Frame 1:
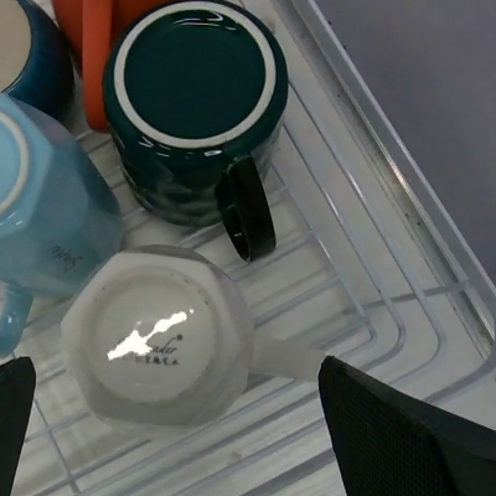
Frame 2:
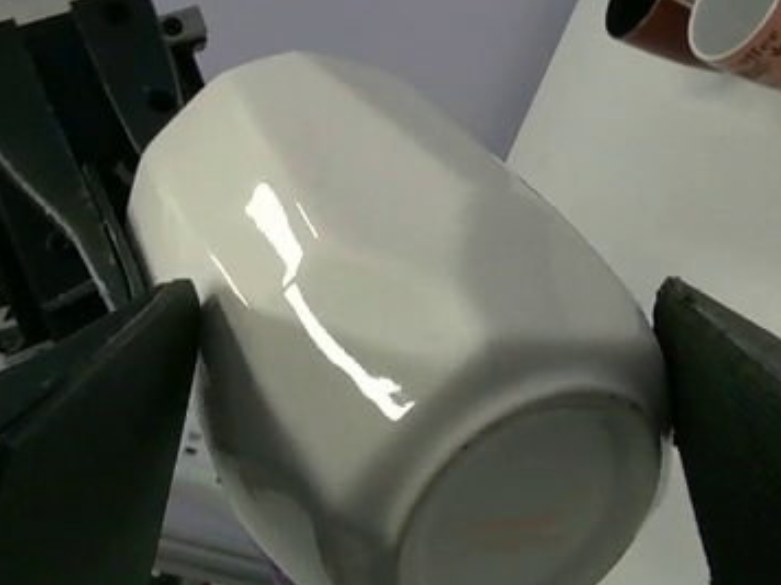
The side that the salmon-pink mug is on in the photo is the right.
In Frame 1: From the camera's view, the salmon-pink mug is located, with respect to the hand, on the left.
